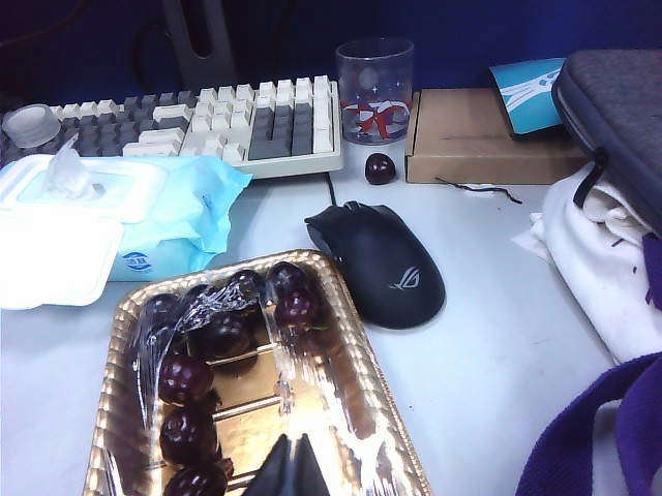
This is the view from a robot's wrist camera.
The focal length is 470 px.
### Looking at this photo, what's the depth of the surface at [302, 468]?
Estimated at 83 millimetres.

